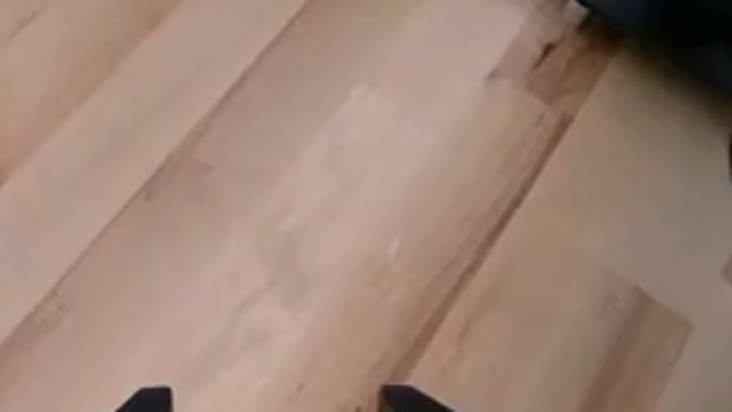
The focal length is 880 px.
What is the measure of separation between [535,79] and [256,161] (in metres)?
0.151

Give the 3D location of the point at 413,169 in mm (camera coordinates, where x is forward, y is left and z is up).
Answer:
(416, -20, 16)

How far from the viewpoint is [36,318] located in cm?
33.5

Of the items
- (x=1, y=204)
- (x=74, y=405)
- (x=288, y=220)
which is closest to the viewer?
(x=74, y=405)

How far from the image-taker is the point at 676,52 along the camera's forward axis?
0.469 metres

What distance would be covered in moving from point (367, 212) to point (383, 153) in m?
0.033

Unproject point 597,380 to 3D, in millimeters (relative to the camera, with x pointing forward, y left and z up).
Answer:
(392, -97, -75)

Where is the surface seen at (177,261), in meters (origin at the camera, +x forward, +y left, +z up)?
(0.363, 0.080, -0.023)

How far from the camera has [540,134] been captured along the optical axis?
445mm

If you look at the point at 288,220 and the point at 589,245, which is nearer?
the point at 288,220

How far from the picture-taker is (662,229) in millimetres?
438

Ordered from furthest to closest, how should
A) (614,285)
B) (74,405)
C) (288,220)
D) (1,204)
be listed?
1. (614,285)
2. (288,220)
3. (1,204)
4. (74,405)

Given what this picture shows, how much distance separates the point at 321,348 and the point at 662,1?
0.250 meters

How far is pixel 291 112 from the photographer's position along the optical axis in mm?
413

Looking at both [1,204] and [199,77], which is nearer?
[1,204]

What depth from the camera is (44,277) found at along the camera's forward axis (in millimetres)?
343

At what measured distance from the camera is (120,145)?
38.1 centimetres

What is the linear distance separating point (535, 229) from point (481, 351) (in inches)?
2.67

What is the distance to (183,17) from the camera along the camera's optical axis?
42.1cm

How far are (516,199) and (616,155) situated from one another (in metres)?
0.061

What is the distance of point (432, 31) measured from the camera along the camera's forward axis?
0.457 m

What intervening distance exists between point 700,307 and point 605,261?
0.046 meters

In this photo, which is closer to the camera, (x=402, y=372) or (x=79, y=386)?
(x=79, y=386)
